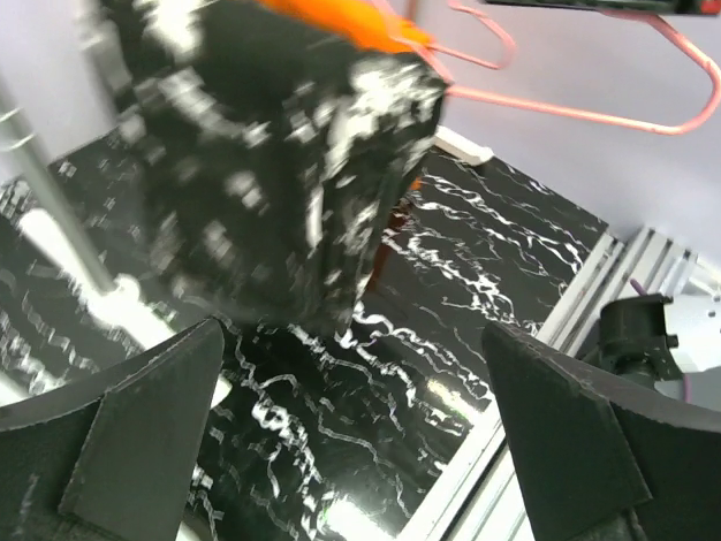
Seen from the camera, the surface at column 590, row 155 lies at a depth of 27.3 inches.
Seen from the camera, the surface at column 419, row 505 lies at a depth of 17.9 inches.
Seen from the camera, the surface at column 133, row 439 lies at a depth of 3.5 inches.
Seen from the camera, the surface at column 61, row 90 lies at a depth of 24.7 inches.
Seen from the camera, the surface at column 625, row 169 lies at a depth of 26.5 inches.
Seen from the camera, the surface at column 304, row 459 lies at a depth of 18.5 inches.
